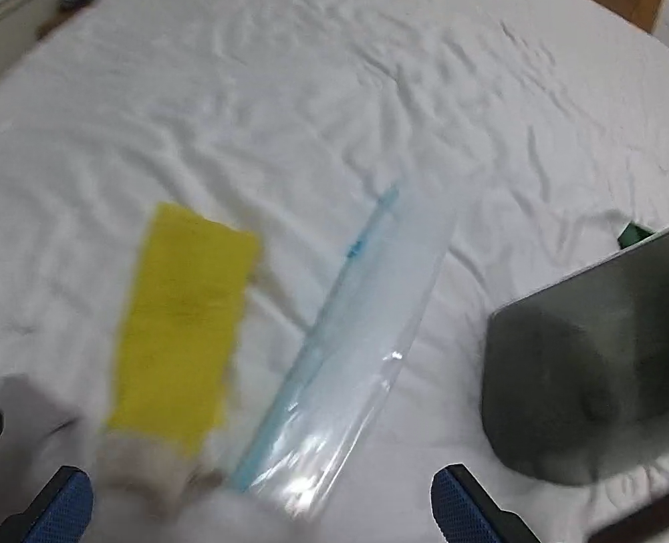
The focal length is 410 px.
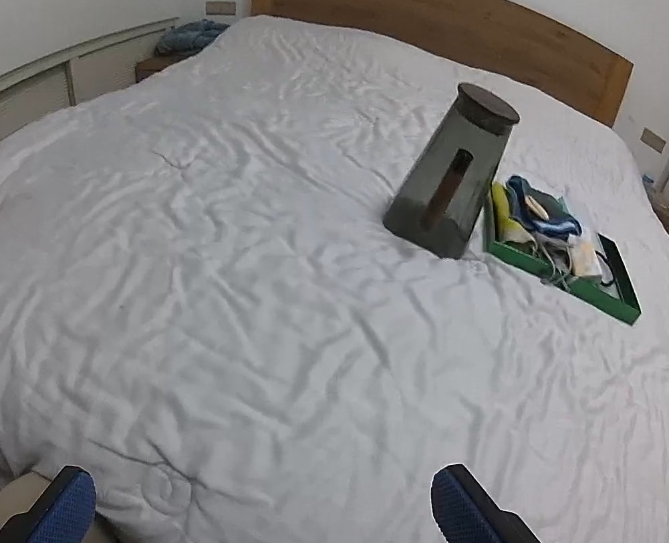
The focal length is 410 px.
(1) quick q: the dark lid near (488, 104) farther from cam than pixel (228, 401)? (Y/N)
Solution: Y
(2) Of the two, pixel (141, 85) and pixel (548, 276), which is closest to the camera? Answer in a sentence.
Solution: Pixel (141, 85) and pixel (548, 276) differ in depth, and the closer of them is pixel (548, 276).
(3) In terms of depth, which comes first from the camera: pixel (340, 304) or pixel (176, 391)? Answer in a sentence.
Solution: Between pixel (176, 391) and pixel (340, 304), the nearer to the camera turns out to be pixel (176, 391).
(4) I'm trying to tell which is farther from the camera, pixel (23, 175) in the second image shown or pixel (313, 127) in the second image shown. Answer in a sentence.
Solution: Of the pair pixel (23, 175) in the second image shown and pixel (313, 127) in the second image shown, the one farther out is pixel (313, 127) in the second image shown.
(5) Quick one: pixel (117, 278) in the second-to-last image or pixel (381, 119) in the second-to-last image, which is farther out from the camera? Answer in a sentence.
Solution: Checking pixel (381, 119) in the second-to-last image against pixel (117, 278) in the second-to-last image, the farther from the camera turns out to be pixel (381, 119) in the second-to-last image.
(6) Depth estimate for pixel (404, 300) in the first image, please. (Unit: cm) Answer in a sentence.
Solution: The camera sees pixel (404, 300) in the first image at a depth of 31.1 cm.
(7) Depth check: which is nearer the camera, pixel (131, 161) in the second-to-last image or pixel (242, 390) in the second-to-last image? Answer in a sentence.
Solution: Comparing pixel (131, 161) in the second-to-last image with pixel (242, 390) in the second-to-last image, the nearer to the camera is pixel (242, 390) in the second-to-last image.
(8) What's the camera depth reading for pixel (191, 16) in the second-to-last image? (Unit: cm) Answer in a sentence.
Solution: The range from the camera to pixel (191, 16) in the second-to-last image is 58.2 cm.
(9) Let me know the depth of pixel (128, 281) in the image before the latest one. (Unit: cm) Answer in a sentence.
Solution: Pixel (128, 281) in the image before the latest one has a depth from the camera of 28.8 cm.
